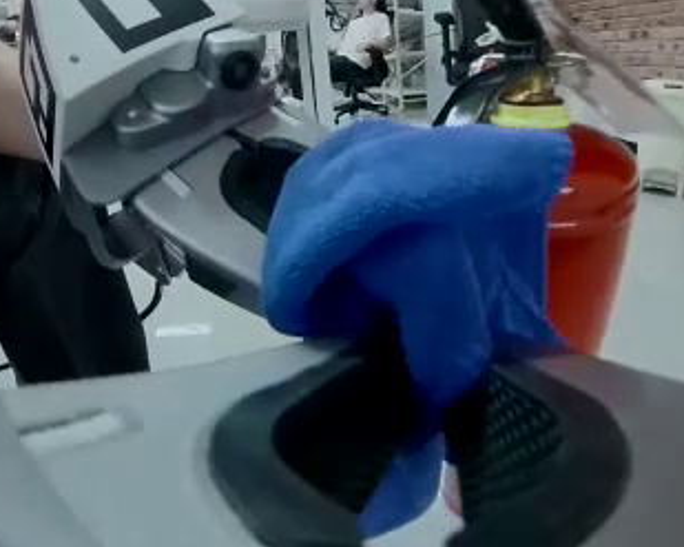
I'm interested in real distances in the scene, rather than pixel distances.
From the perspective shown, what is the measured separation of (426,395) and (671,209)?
1.205m

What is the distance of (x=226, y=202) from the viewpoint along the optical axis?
12.8 cm

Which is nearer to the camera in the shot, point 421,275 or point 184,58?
point 421,275

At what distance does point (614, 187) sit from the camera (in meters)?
0.118

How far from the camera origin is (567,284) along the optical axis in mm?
139

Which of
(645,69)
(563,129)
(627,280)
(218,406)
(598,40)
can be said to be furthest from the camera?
(598,40)

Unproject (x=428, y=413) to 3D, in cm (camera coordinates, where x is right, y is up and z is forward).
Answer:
(2.6, -4.6, 10.8)

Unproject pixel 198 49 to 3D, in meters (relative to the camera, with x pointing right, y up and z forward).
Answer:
(-0.065, 0.086, 0.118)

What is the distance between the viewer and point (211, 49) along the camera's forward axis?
0.115 metres

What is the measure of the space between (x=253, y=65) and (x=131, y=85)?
0.051m

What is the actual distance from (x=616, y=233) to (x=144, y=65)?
0.214 meters

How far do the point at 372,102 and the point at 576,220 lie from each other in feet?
9.941

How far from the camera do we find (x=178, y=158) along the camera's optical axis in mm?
123

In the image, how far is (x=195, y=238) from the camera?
118 millimetres

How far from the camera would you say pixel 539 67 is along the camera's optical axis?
0.122 meters

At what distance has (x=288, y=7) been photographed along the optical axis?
945 millimetres

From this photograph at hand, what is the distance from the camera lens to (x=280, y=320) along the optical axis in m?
0.094

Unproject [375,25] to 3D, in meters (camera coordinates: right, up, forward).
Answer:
(0.183, 2.006, 2.244)

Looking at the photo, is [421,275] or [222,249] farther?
[222,249]

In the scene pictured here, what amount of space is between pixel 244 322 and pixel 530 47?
698 millimetres

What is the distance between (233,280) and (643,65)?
1.790 m

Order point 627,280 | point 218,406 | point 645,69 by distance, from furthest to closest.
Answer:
point 645,69 > point 627,280 > point 218,406

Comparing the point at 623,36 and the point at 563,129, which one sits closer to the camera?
the point at 563,129
